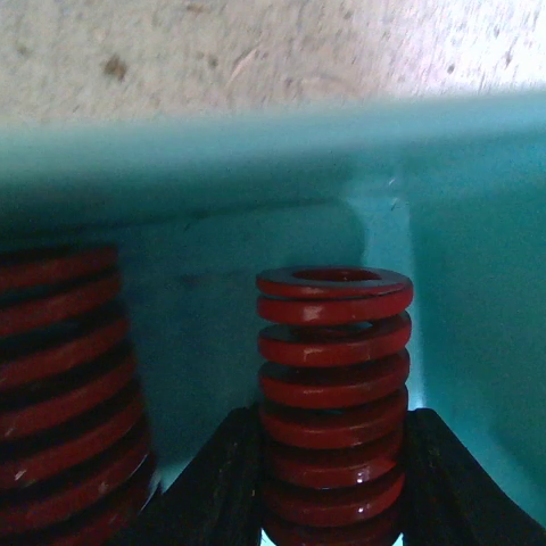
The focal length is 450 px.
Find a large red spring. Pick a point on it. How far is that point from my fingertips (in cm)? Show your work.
Where the fingertips would meet: at (338, 434), depth: about 9.5 cm
Large red spring: at (333, 374), depth: about 7.9 cm
Ahead = object depth - fingertip depth = 7.9 - 9.5 = -1.6 cm
Right of the fingertips: about -0.1 cm
Down from the fingertips: about -1.6 cm
Straight-line distance = sqrt(ahead^2 + right^2 + down^2) = sqrt((-1.6)^2 + (-0.1)^2 + (-1.6)^2) = 2.3 cm
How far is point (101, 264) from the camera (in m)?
0.080
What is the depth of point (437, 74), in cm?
10.3
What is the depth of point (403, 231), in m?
0.103
